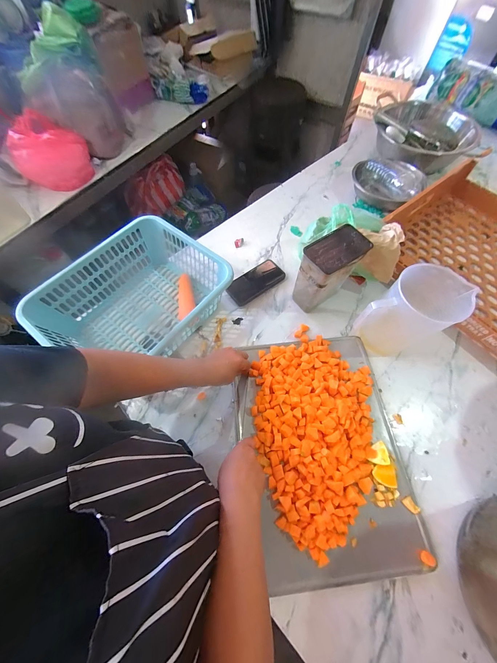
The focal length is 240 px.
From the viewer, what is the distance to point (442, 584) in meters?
0.416

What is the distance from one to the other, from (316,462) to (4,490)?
0.449 metres

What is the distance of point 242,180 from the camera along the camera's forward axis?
1.728m

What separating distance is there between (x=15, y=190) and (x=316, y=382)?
3.947ft

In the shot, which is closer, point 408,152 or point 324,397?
point 324,397

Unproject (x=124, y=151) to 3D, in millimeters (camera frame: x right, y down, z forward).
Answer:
(-513, -741, 993)

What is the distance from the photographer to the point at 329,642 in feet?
1.258

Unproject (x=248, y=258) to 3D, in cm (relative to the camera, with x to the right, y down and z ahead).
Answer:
(0.1, -22.3, 73.7)

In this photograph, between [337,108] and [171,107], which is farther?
[337,108]

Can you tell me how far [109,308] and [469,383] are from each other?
910mm

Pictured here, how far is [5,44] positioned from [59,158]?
437 mm

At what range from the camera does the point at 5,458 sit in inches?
6.13

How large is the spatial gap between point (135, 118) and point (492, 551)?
64.04 inches

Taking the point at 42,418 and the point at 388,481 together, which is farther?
the point at 388,481

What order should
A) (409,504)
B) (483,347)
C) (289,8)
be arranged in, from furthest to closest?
(289,8) > (483,347) > (409,504)

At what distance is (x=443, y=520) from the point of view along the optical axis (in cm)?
45.5

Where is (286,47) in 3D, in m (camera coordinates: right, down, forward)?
(0.211, -1.593, 1.353)

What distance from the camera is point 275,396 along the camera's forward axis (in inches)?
20.41

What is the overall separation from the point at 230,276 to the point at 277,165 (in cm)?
155.2

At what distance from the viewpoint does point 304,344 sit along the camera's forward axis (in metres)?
0.601

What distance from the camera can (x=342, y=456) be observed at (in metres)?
0.475

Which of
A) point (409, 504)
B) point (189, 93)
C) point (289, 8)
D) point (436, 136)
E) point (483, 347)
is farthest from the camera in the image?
point (289, 8)

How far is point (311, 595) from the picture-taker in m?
0.408
